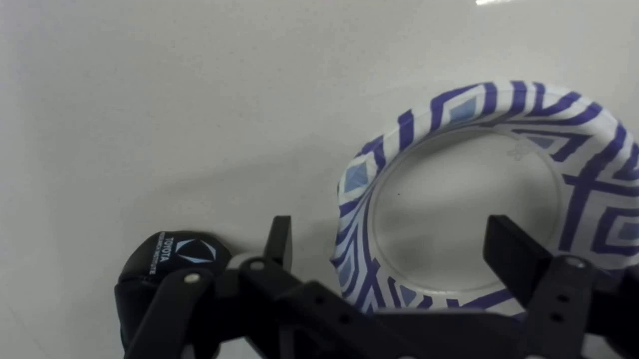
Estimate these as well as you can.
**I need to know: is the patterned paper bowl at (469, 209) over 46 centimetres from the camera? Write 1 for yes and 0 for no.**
0

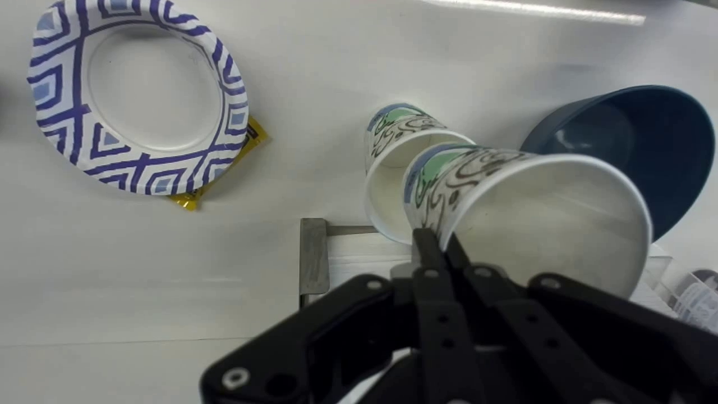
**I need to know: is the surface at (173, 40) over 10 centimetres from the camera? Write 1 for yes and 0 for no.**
1

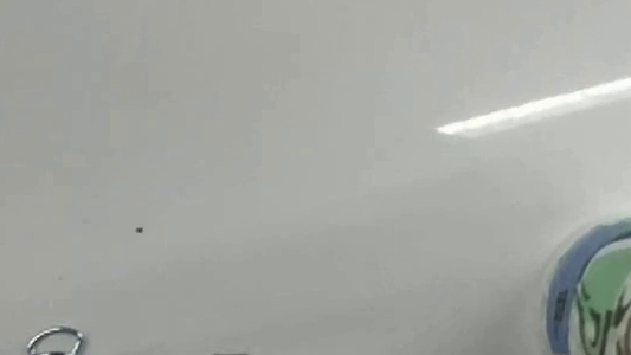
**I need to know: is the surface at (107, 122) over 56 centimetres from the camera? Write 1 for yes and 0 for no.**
0

